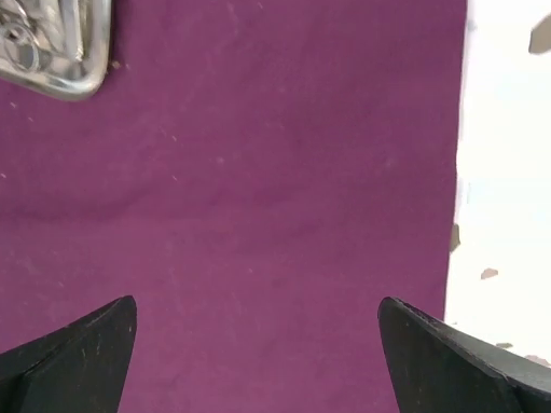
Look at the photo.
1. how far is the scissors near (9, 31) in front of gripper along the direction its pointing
7 inches.
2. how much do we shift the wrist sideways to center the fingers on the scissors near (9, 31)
Left: 6 inches.
